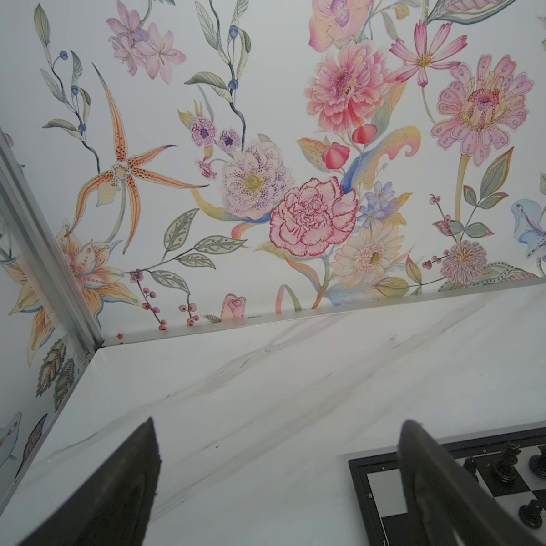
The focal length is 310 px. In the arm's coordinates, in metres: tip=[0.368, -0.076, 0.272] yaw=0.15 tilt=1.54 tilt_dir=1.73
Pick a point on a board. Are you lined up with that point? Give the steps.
Board: at (379, 486)
Going straight down, the gripper lands: below the image
Gap right in the image ≈ 0.076 m
Gap up in the image ≈ 0.109 m
Image right, in the arm's axes = (cos(yaw), sin(yaw)) = (cos(0.15), sin(0.15)) = (0.989, 0.149)
Image up, in the arm's axes = (-sin(yaw), cos(yaw)) = (-0.149, 0.989)
Move = gap right × image right + gap up × image up = 0.076 × (0.989, 0.149) + 0.109 × (-0.149, 0.989) = (0.059, 0.119) m
Target = tip + move = (0.368, -0.076) + (0.059, 0.119) = (0.427, 0.043) m
Length of the move = √(0.059² + 0.119²) = 0.133 m
Lined up (within 0.02 m)? 0.133 ≥ 0.02, so no
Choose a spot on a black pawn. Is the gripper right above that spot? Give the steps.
Black pawn: at (530, 510)
Going straight down, the gripper lands: below the image
Gap right in the image ≈ 0.192 m
Gap up in the image ≈ 0.075 m
Image right, in the arm's axes = (cos(yaw), sin(yaw)) = (cos(0.15), sin(0.15)) = (0.989, 0.149)
Image up, in the arm's axes = (-sin(yaw), cos(yaw)) = (-0.149, 0.989)
Move = gap right × image right + gap up × image up = 0.192 × (0.989, 0.149) + 0.075 × (-0.149, 0.989) = (0.179, 0.103) m
Target = tip + move = (0.368, -0.076) + (0.179, 0.103) = (0.547, 0.027) m
Length of the move = √(0.179² + 0.103²) = 0.207 m
Lined up (within 0.02 m)? 0.207 ≥ 0.02, so no
